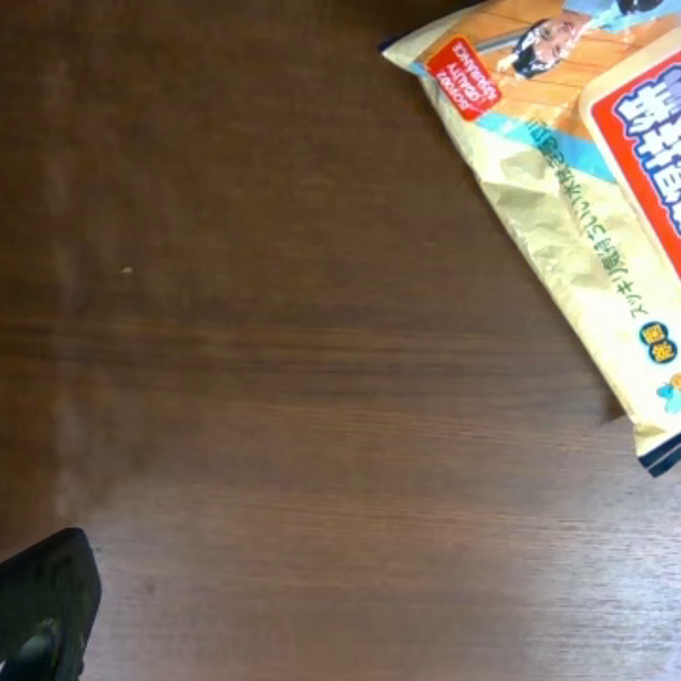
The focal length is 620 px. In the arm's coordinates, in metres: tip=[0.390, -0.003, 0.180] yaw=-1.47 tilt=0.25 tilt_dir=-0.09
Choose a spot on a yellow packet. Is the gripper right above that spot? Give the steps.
Yellow packet: pixel (600, 95)
Where the gripper would land: (381, 329)
Offset right in the image ≈ 0.082 m
Offset up in the image ≈ 0.096 m
Image right, in the arm's axes = (cos(yaw), sin(yaw)) = (cos(-1.47), sin(-1.47)) = (0.101, -0.995)
Image up, in the arm's axes = (-sin(yaw), cos(yaw)) = (0.995, 0.101)
Move = offset right × image right + offset up × image up = 0.082 × (0.101, -0.995) + 0.096 × (0.995, 0.101) = (0.104, -0.072) m
Goal = tip + move = (0.390, -0.003) + (0.104, -0.072) = (0.494, -0.075) m
Length of the move = √(0.104² + (-0.072)²) = 0.126 m
Lined up (within 0.02 m)? 0.126 ≥ 0.02, so no
